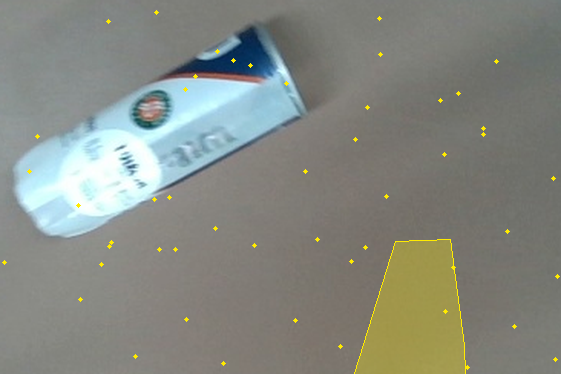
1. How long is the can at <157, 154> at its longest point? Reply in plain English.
Around 0.210 m, longest side.
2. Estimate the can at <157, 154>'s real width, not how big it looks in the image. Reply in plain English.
Maybe 0.067 m.
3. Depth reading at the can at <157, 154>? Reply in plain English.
I'd estimate 0.410 m.
